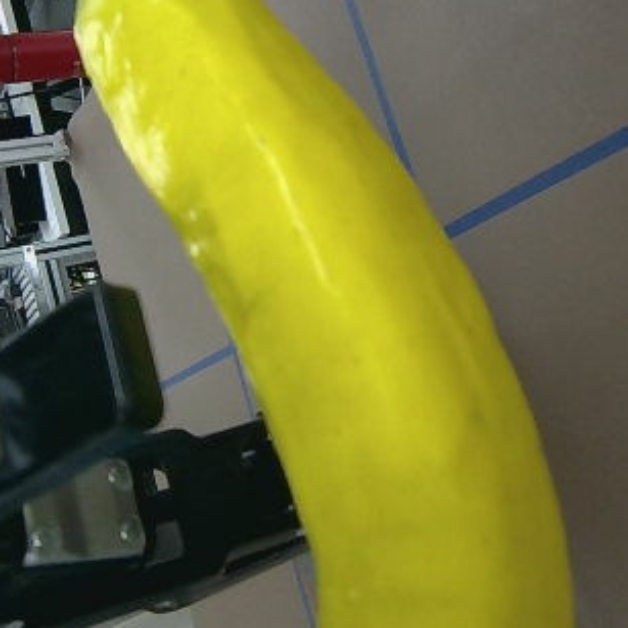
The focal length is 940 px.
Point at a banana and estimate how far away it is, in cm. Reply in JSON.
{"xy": [391, 401], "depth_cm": 13.4}
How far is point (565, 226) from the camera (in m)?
0.54
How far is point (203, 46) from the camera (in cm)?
16.9
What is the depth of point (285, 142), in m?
0.16
